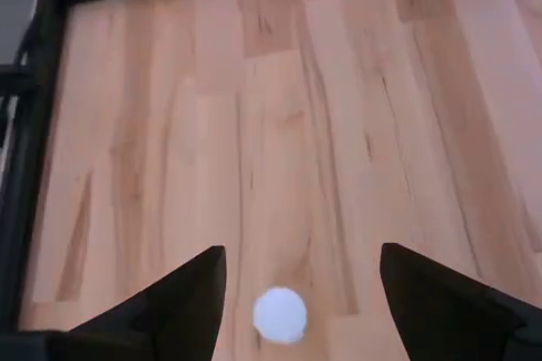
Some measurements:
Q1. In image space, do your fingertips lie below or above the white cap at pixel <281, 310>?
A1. In the picture, the fingertips are above the white cap at pixel <281, 310>.

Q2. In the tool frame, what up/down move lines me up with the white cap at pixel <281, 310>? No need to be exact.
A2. The gripper's vertical error to the white cap at pixel <281, 310>, expressed in its own frame, is 6 cm down.

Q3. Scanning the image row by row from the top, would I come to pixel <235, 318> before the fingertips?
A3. No.

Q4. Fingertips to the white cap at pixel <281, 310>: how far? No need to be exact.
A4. The Euclidean distance from the gripper fingertips to the white cap at pixel <281, 310> is 8 cm.

